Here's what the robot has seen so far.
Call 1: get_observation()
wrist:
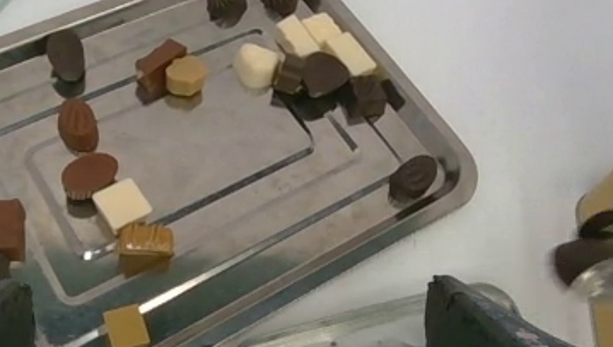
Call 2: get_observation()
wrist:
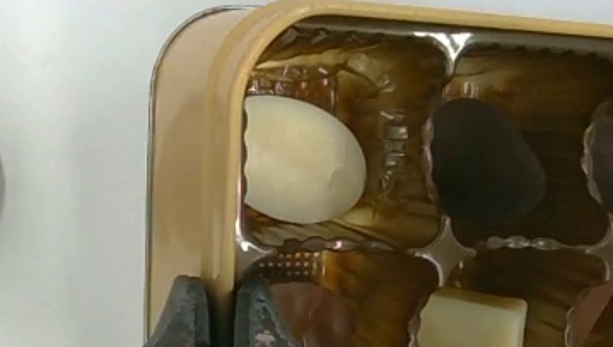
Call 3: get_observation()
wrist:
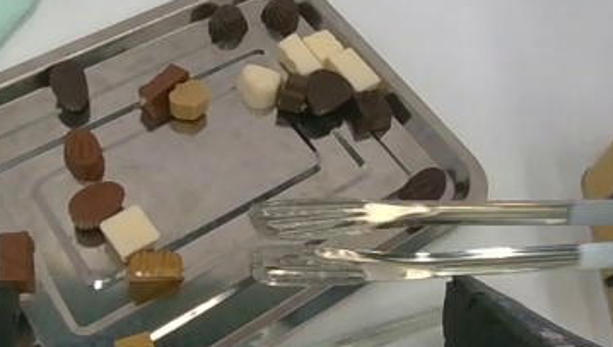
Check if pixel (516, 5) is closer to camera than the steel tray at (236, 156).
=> No.
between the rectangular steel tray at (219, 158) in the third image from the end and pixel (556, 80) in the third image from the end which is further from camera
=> pixel (556, 80) in the third image from the end
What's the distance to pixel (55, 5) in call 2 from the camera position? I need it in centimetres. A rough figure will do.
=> 29
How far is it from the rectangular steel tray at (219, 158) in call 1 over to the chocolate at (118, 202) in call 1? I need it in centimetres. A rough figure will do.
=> 8
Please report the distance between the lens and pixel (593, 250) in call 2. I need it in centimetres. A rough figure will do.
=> 20
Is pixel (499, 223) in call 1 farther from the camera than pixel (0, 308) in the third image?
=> Yes.
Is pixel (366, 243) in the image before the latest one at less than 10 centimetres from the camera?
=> No.
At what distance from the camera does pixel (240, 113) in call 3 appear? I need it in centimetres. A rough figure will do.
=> 51
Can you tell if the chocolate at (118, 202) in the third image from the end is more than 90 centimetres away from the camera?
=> No.
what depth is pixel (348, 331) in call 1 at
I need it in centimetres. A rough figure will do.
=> 44
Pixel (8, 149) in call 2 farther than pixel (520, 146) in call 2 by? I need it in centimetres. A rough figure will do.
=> 8
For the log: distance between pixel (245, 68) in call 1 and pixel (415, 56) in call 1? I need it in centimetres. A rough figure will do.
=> 14
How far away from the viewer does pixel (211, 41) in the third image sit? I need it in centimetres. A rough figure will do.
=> 55
